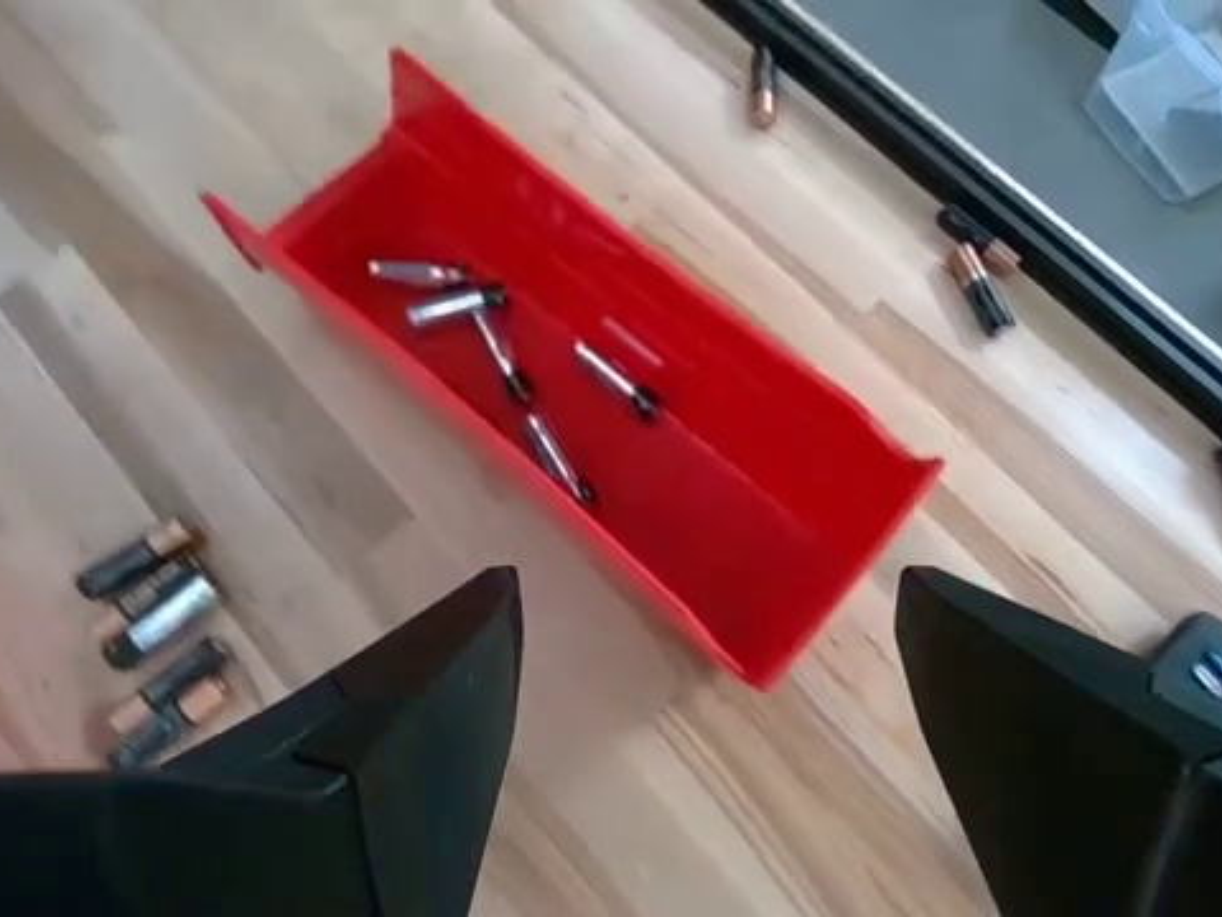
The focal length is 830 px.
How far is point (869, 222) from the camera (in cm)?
44.5
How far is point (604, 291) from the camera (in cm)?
35.5
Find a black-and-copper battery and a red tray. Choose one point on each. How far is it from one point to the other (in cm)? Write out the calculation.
Black-and-copper battery: pixel (174, 536), depth ≈ 35.9 cm
Red tray: pixel (762, 487), depth ≈ 38.3 cm
Gap across the image ≈ 26.1 cm
Depth gap = 38.3 - 35.9 = 2.4 cm
Straight-line distance = √(gap across the image² + depth gap²) = √(26.1² + 2.4²) = 26.2 cm
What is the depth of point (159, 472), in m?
0.379
